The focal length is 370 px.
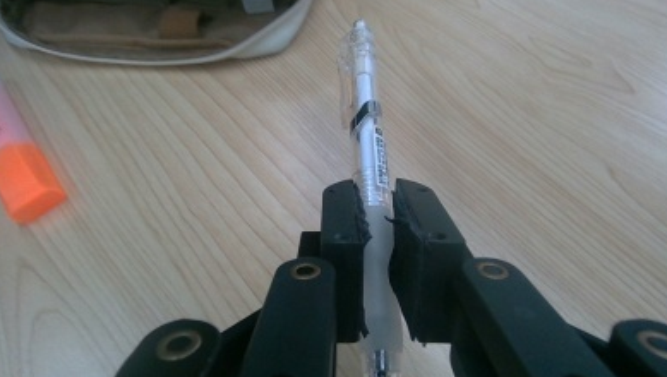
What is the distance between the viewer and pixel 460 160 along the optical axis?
17.9cm

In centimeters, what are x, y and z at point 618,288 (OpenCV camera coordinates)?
(11.3, 4.0, 14.4)

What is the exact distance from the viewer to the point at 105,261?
17.4cm

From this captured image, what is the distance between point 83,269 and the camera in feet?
0.57

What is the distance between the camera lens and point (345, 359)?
0.449ft

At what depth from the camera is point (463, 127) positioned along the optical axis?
0.19m

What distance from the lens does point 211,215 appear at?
0.590 ft

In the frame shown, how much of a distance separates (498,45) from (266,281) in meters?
0.18

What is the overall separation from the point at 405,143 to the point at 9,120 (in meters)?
0.22

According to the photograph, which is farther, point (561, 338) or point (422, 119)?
point (422, 119)

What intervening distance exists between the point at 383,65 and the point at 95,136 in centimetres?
16.8

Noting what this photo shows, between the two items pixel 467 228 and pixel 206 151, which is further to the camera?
pixel 206 151

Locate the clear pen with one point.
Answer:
(367,131)

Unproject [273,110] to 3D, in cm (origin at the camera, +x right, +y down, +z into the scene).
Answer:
(-3.3, -4.3, 20.7)

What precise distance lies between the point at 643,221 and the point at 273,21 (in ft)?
0.68

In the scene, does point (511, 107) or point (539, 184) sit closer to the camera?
point (539, 184)

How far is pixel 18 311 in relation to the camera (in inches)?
6.60

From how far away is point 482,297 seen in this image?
0.06 m
